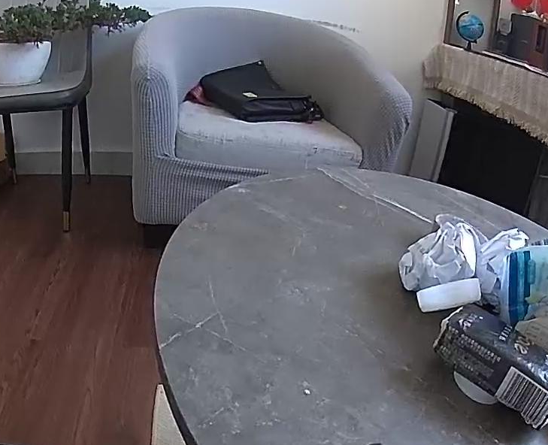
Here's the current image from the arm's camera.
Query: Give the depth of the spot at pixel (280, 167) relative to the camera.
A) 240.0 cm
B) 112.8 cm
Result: B)
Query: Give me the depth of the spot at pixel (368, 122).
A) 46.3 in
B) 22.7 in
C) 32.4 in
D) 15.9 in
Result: A)
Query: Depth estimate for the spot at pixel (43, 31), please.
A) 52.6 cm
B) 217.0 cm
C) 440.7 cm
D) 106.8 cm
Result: D)
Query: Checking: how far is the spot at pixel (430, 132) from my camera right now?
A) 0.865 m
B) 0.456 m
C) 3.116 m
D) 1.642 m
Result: D)
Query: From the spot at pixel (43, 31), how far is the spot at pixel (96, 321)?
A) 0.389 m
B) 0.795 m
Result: B)
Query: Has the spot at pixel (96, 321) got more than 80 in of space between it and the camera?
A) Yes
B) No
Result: B)
